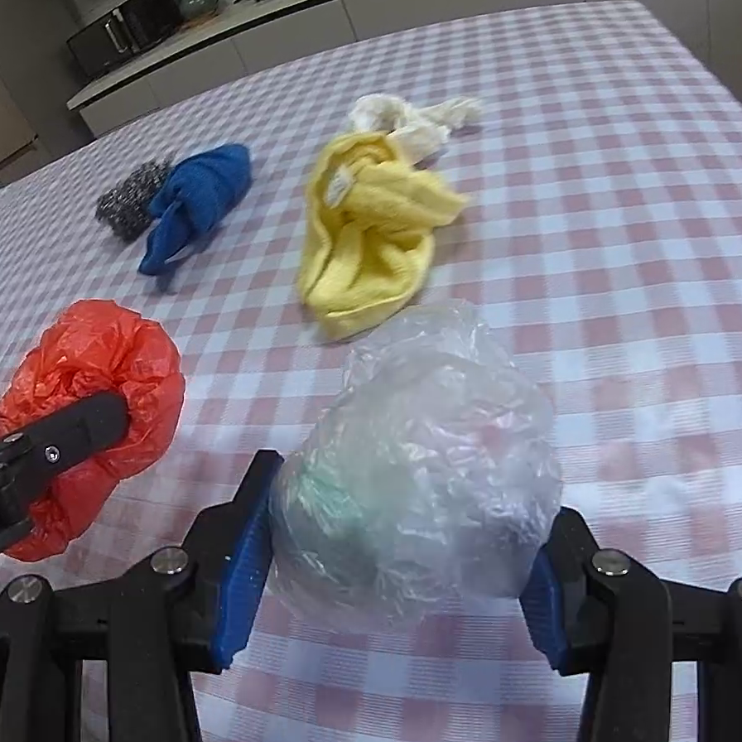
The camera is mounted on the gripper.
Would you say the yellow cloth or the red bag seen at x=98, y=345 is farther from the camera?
The yellow cloth.
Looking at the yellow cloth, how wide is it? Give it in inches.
2.5 inches.
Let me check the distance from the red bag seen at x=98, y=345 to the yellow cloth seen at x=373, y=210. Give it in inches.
5.2 inches.
